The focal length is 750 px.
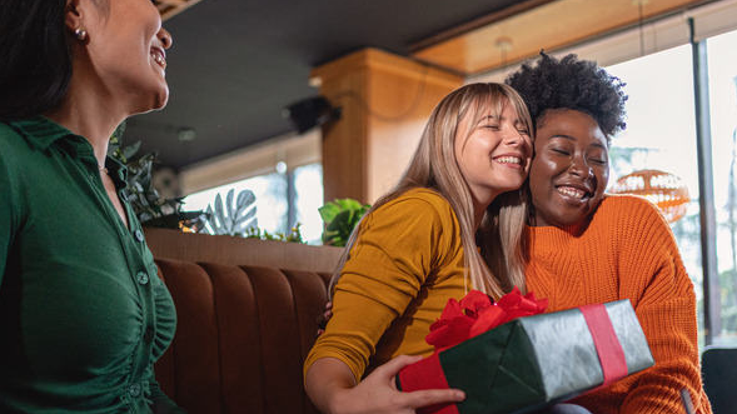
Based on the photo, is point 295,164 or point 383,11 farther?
point 295,164

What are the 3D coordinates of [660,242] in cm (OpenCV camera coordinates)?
(61, 7, 154)

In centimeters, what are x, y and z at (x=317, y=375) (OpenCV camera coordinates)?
(-8, 26, 114)

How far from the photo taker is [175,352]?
161cm

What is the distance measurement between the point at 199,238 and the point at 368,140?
416 centimetres

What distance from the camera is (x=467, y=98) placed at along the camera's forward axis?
1.55 meters

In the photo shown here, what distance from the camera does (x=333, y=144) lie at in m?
6.45

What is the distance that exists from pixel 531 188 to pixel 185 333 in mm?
818

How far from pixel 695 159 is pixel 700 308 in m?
1.04

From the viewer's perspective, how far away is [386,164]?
624 cm

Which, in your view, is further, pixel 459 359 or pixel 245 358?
pixel 245 358

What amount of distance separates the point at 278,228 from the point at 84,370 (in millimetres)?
8374

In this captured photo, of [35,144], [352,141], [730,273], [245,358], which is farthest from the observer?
[352,141]

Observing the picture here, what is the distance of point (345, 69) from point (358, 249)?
513cm

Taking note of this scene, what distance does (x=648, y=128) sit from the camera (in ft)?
17.8

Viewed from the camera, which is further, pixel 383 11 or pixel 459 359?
pixel 383 11

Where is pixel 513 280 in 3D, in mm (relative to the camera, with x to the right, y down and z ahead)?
(302, 154, 1543)

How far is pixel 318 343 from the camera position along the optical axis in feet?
3.92

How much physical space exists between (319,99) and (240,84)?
106cm

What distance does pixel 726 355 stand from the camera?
340 cm

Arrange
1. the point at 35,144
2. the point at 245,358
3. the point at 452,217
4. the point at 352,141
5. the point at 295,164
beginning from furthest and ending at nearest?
the point at 295,164 → the point at 352,141 → the point at 245,358 → the point at 452,217 → the point at 35,144

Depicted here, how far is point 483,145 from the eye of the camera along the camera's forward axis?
149cm

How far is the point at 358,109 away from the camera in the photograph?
20.2ft
